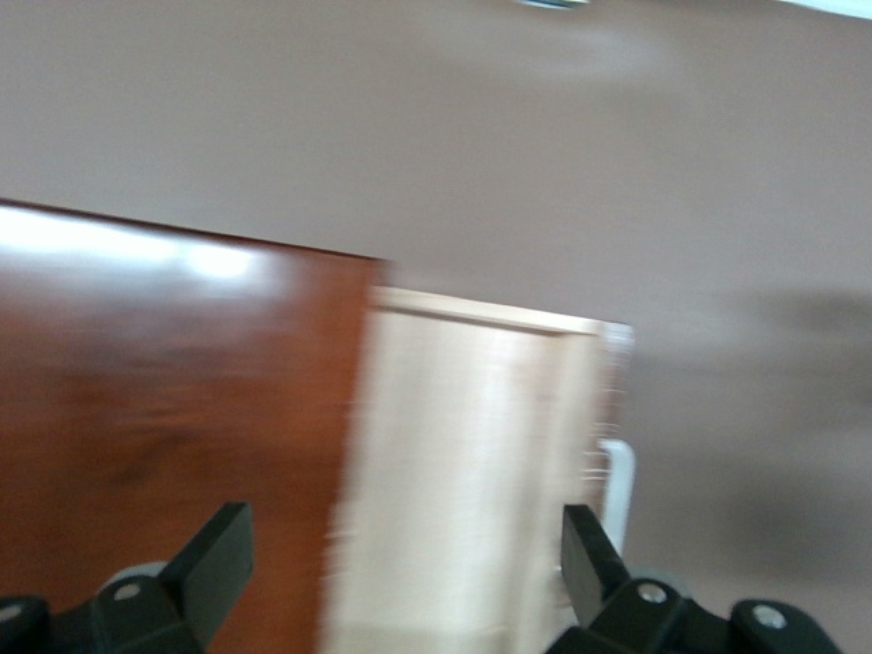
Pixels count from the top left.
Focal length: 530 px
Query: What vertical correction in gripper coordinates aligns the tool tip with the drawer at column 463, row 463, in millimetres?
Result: down by 55
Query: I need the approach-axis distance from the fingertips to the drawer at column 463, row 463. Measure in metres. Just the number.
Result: 0.225
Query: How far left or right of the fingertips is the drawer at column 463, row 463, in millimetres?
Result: right by 28
